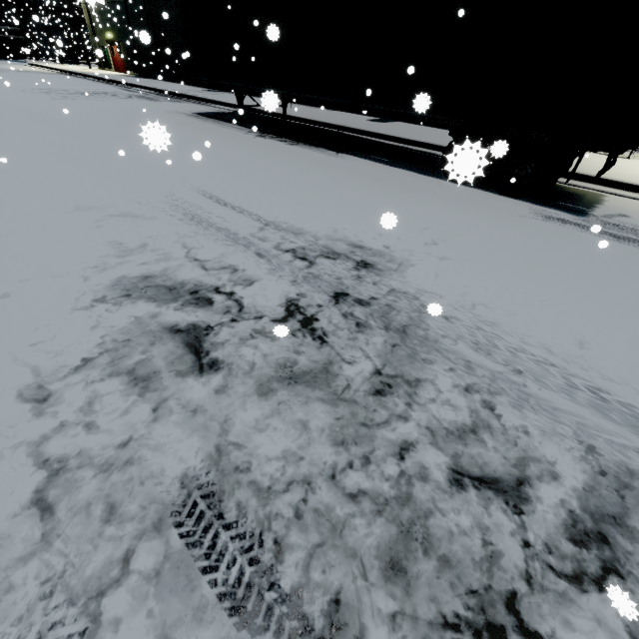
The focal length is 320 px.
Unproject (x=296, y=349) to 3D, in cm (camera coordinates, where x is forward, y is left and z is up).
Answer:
(274, 20, -26)

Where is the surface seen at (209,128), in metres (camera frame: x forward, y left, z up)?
(11.41, 3.94, 6.83)

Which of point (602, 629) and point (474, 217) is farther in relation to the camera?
point (474, 217)

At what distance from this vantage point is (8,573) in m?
1.45

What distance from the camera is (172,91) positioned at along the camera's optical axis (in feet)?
62.6

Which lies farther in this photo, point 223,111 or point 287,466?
point 223,111

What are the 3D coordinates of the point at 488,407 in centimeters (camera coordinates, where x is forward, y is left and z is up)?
(242, -128, -67)

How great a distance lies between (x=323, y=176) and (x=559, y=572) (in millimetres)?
7482

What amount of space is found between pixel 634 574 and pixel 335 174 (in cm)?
777

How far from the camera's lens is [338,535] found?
1681 millimetres

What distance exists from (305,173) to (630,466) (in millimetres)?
7341

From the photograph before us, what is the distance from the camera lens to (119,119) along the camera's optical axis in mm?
11477

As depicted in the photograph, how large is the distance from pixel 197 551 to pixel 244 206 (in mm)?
4978

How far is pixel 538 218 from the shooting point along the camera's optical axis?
6.16 metres

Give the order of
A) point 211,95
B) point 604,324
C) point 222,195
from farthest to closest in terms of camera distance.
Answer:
point 211,95, point 222,195, point 604,324

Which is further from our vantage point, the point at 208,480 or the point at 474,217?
the point at 474,217

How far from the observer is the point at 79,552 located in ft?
5.05

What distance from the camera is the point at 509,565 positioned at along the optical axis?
1.63 metres

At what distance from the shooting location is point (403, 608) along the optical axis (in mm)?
1459

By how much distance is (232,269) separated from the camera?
373cm

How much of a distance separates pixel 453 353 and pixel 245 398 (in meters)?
1.85

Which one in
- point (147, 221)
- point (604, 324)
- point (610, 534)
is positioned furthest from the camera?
point (147, 221)

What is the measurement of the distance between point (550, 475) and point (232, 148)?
994 cm
